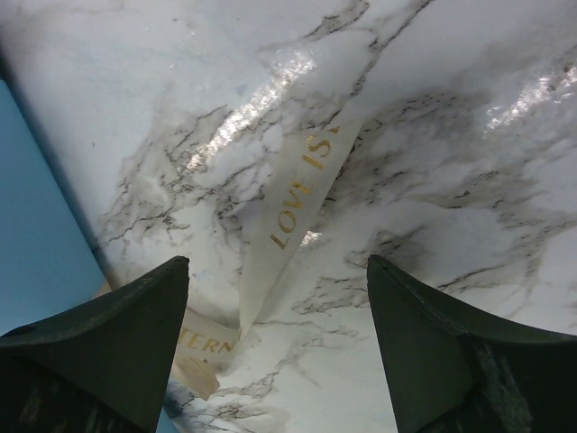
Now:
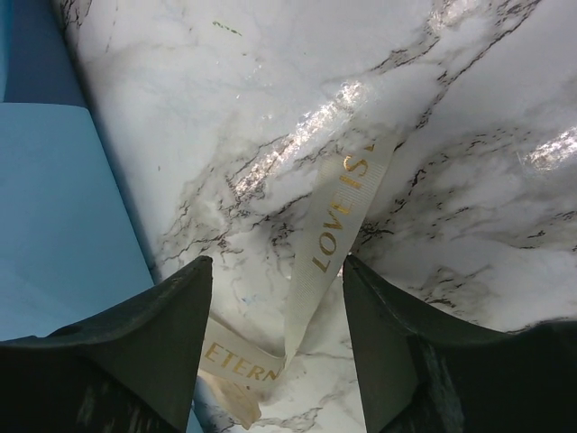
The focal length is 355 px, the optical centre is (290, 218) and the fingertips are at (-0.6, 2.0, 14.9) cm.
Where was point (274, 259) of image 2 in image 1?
[222, 233]
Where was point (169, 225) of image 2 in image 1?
[110, 204]
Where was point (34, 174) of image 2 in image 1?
out of view
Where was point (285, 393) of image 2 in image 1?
[242, 363]
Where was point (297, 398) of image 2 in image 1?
[253, 366]
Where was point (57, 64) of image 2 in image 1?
out of view
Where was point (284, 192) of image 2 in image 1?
[226, 164]
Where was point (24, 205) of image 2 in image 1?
out of view
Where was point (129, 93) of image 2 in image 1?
[50, 62]
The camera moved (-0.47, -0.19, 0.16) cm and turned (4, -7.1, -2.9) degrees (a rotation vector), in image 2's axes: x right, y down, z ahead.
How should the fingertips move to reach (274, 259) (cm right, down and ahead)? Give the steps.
In image 1: (222, 233)
Lens distortion: small
Without the rotation = (222, 233) rotated by (-4, 7.1, 2.9) degrees = (265, 255)
Disparity in x = 265 − 274 = -9 px, too small to triangulate
Depth by eye ≈ 16.9 cm
Right of the camera = (x − centre x) × depth / focal length = (274 − 290) × 16.9 / 355 = -0.8 cm
Down from the camera = (y − centre y) × depth / focal length = (259 − 218) × 16.9 / 355 = 2.0 cm
Offset = (right, down, depth) − fingertips = (-0.8, 2.0, 16.9) − (-0.6, 2.0, 14.9) = (-0.2, 0.0, 2.0) cm
Between the fingers? maybe
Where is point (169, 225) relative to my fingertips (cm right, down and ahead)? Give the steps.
In image 1: (110, 204)
Lens distortion: small
Without the rotation = (110, 204) rotated by (-4, 7.1, 2.9) degrees = (163, 221)
Disparity in x = 163 − 169 = -6 px, too small to triangulate
Depth by eye ≈ 18.9 cm
Right of the camera = (x − centre x) × depth / focal length = (169 − 290) × 18.9 / 355 = -6.4 cm
Down from the camera = (y − centre y) × depth / focal length = (225 − 218) × 18.9 / 355 = 0.4 cm
Offset = (right, down, depth) − fingertips = (-6.4, 0.4, 18.9) − (-0.6, 2.0, 14.9) = (-5.8, -1.6, 4.0) cm
Between the fingers? no
